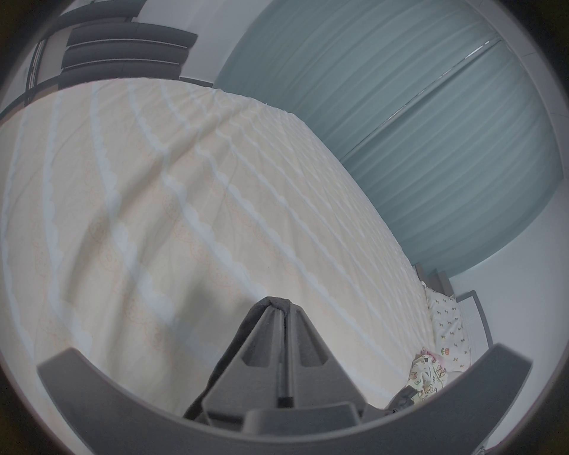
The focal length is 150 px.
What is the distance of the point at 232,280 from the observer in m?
0.146

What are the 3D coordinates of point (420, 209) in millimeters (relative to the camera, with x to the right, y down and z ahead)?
(1155, -148, 1020)

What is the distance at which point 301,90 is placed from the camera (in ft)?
3.428

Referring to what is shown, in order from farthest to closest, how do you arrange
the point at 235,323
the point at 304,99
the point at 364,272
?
the point at 304,99
the point at 364,272
the point at 235,323

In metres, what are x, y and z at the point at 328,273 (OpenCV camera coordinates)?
(0.077, 0.079, 0.251)

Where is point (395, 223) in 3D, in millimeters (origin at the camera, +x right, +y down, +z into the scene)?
(992, -37, 1175)

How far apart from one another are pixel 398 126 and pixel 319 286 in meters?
1.326

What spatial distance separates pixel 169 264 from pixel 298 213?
223 mm

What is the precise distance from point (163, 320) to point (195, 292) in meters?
0.037

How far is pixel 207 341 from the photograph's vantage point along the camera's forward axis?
0.102 meters

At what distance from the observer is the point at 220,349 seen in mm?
104

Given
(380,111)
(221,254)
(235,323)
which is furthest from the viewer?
(380,111)

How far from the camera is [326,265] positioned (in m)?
0.259

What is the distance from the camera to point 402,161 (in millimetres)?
948

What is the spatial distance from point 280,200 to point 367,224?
47.3 cm

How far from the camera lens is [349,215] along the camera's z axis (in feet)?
1.575

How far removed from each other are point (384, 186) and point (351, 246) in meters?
1.059

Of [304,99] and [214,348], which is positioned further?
[304,99]

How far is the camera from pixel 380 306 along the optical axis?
1.049 feet

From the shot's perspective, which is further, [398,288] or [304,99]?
[304,99]

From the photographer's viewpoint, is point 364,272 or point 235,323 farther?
point 364,272

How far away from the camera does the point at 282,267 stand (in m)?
0.196

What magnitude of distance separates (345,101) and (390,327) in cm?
142.2
